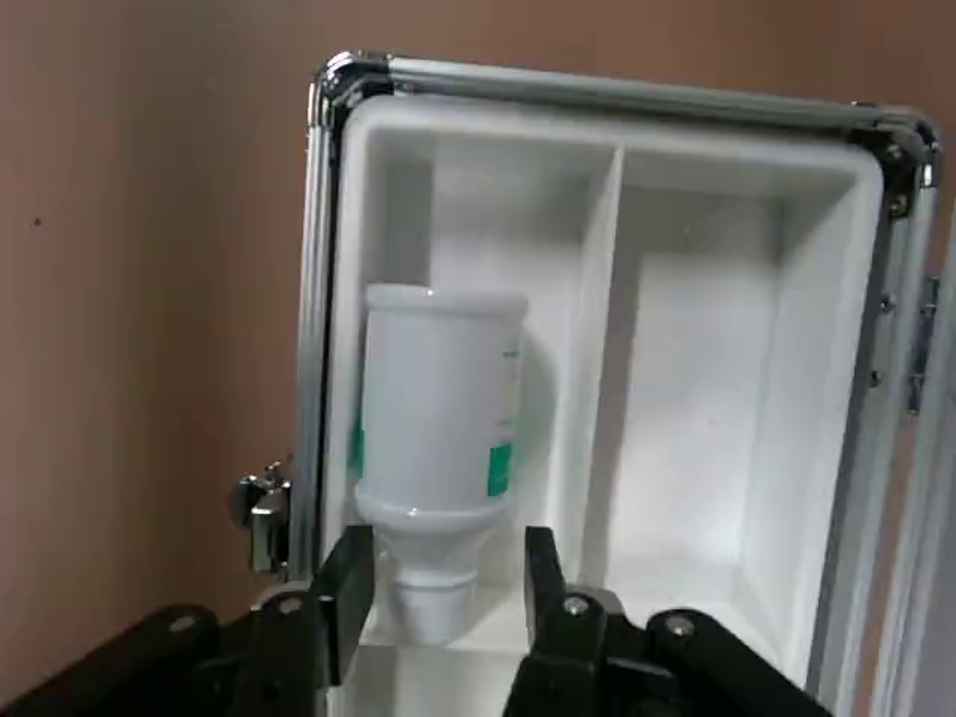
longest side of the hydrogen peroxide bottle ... 0.097 m
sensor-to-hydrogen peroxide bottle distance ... 0.148 m
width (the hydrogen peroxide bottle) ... 0.042 m
